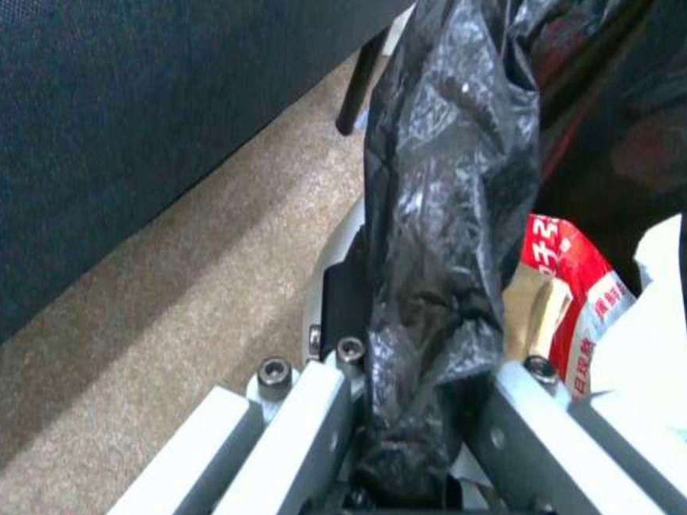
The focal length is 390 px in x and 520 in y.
How much farther from the viewer is pixel (169, 339) than pixel (107, 127)? In cm, please.
=> The depth offset of pixel (169, 339) relative to pixel (107, 127) is 23.6 centimetres.
How much farther from the viewer is pixel (187, 205) than pixel (72, 267)? In cm, please.
=> The depth offset of pixel (187, 205) relative to pixel (72, 267) is 24.4 centimetres.
How much farther from the viewer is pixel (181, 409) than pixel (59, 68)? In cm, please.
=> The depth offset of pixel (181, 409) relative to pixel (59, 68) is 25.3 centimetres.
